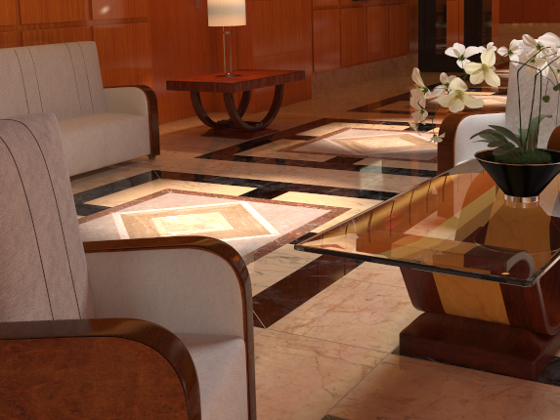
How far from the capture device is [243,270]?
2.37 metres

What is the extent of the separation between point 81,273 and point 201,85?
5184mm

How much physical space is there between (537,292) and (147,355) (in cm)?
154

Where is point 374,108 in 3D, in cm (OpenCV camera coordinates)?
(102, -109, 929)

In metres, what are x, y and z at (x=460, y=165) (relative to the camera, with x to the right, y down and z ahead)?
(0.78, -0.19, 3.77)

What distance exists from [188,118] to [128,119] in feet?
8.48

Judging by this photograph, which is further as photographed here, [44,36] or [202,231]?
[44,36]

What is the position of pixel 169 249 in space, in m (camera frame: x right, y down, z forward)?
(-0.30, 0.10, 2.32)

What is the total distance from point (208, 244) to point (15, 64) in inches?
162

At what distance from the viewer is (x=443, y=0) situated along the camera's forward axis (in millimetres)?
13155

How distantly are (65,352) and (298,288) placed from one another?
2094mm

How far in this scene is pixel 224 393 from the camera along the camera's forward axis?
2077 mm

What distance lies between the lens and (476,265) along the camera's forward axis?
244 cm

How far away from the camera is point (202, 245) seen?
2.32 m

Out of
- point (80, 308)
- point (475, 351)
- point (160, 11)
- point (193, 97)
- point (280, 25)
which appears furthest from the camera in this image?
point (280, 25)

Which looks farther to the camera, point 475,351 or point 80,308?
point 475,351

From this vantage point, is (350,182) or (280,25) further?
(280,25)

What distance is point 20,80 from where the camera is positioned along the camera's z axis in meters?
5.97

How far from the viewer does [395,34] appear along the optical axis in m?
12.8

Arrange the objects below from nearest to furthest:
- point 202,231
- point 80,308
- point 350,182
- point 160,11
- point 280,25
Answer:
point 80,308
point 202,231
point 350,182
point 160,11
point 280,25

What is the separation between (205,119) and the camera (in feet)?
25.2

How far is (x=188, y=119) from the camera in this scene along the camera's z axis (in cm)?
890

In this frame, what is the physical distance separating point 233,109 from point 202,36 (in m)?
2.01
